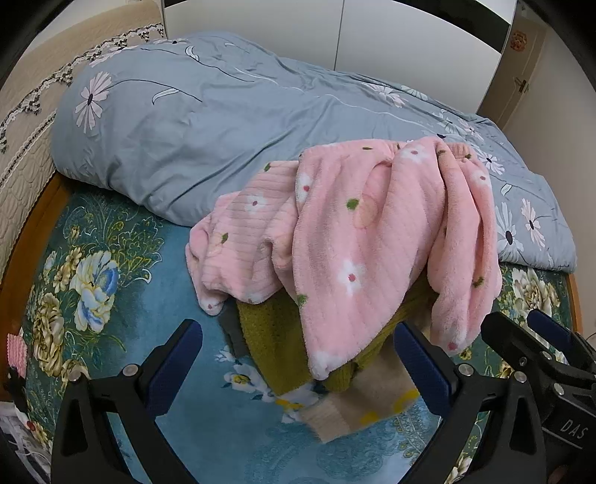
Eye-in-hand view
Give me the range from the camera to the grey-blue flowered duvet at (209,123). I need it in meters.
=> ~0.423m
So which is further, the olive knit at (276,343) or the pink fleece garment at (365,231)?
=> the olive knit
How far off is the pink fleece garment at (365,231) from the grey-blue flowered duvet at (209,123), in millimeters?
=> ~431mm
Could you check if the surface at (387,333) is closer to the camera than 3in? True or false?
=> false
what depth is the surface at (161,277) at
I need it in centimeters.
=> ~40.4cm
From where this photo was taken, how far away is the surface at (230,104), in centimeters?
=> ~44.7cm
